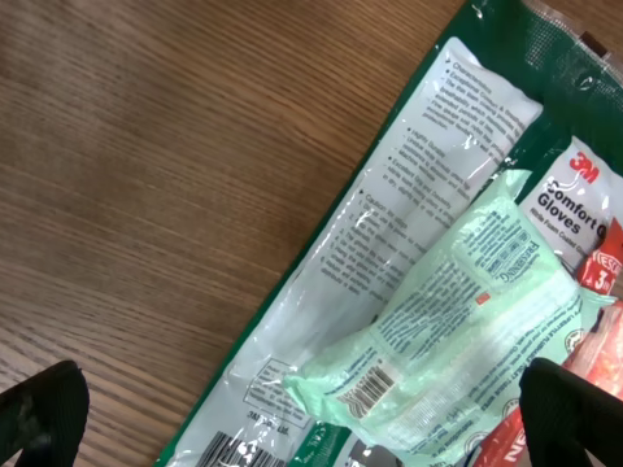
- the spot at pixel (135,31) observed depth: 6.9 inches
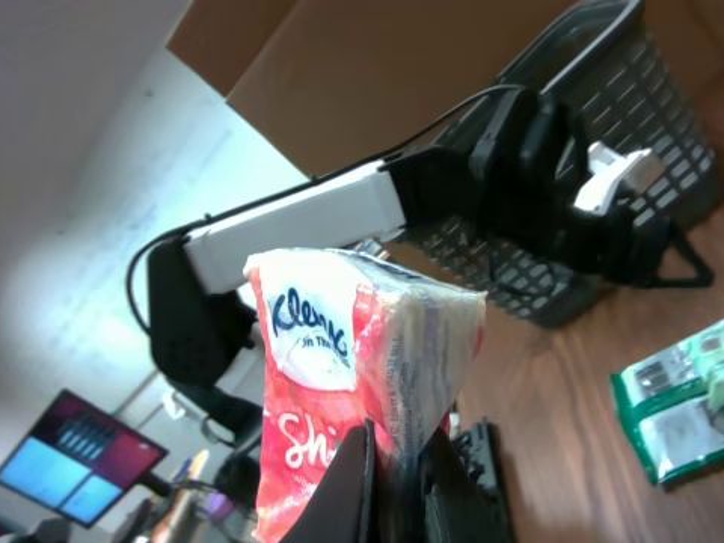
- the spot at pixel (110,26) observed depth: 79.6 inches
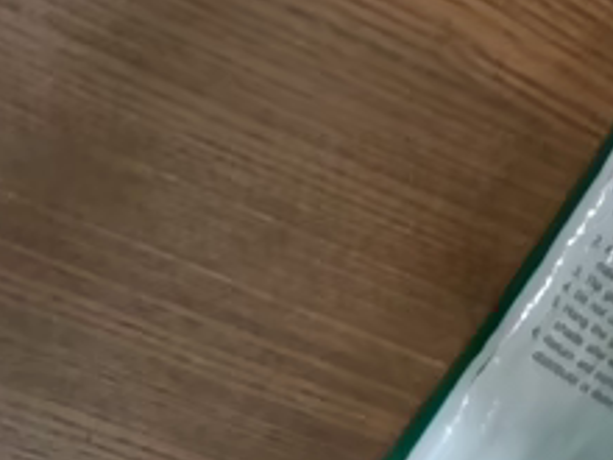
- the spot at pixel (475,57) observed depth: 7.4 inches
